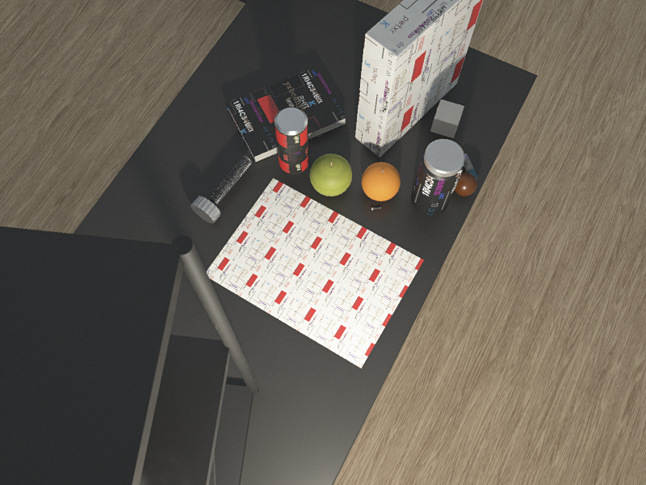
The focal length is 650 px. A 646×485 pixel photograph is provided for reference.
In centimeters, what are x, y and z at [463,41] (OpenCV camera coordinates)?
(23.5, -33.4, 109.0)

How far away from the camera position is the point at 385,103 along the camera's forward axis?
101.8 cm

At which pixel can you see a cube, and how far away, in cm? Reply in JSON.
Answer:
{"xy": [446, 118], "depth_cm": 114.4}

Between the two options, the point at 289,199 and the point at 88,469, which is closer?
the point at 88,469

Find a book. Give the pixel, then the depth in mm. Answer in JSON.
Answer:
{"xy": [277, 96], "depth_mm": 1184}

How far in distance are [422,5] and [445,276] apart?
1.144 m

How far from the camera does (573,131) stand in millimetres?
2175

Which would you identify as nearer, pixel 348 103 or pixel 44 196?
pixel 348 103

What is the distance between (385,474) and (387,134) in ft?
3.393

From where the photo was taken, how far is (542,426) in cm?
180.4

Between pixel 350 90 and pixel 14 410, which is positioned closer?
pixel 14 410

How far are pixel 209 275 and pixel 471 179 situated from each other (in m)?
0.467

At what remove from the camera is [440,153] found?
3.248ft

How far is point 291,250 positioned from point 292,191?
109 mm

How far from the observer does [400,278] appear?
3.523 ft

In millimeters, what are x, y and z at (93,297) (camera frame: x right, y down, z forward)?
(-161, 39, 458)

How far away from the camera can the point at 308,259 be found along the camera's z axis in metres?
1.086

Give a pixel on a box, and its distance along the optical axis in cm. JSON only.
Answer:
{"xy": [411, 65], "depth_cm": 97.5}

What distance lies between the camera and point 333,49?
1.254 metres

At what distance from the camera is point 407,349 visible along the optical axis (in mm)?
1886
